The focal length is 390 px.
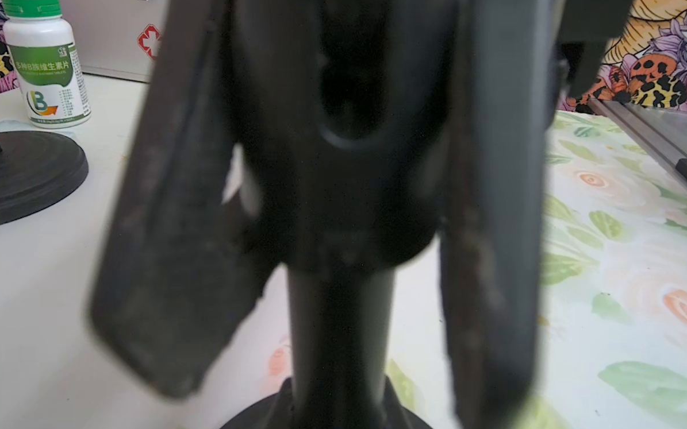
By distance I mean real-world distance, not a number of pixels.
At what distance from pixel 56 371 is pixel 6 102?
36.3cm

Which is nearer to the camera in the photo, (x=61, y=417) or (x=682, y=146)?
(x=61, y=417)

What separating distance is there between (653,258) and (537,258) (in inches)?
12.35

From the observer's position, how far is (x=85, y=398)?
169 millimetres

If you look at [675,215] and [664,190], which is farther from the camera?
[664,190]

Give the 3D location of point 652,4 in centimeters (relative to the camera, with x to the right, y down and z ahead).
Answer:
(41.7, -26.7, 50.7)

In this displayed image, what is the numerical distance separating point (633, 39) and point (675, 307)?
45.6cm

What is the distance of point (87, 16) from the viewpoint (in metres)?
0.454

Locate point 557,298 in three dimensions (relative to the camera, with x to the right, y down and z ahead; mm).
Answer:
(129, 47, 240)

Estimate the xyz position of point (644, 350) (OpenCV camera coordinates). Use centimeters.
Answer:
(16.0, 6.6, 21.3)

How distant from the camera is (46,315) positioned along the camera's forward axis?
0.655ft

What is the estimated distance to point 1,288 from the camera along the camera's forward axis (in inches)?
8.27

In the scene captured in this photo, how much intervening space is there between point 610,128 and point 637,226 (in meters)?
0.231

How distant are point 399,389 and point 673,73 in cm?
63.0

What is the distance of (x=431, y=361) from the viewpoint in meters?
0.197

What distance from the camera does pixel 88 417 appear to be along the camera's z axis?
0.163m

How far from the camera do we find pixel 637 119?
52.0 centimetres

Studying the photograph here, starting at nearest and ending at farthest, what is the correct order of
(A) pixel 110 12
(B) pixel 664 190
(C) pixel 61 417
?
(C) pixel 61 417, (B) pixel 664 190, (A) pixel 110 12

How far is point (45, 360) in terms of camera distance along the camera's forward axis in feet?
0.592

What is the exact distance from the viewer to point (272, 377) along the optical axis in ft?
0.600

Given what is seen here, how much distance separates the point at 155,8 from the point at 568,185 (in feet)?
1.561

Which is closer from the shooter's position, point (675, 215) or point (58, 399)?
point (58, 399)

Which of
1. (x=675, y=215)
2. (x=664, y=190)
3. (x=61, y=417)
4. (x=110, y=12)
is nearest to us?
(x=61, y=417)
